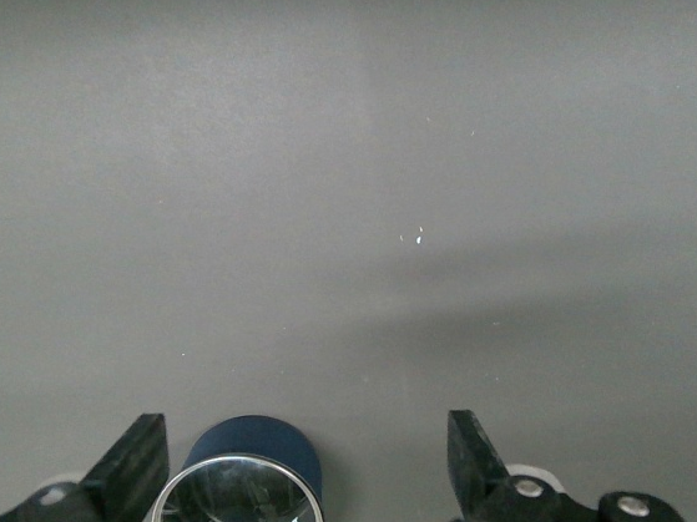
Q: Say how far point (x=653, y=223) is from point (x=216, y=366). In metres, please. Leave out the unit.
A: 0.496
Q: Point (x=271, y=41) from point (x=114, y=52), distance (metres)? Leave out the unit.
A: 0.154
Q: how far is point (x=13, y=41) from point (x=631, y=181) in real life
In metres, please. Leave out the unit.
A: 0.634
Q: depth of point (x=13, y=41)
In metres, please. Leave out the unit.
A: 0.458
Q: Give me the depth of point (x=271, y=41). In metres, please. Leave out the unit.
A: 0.465
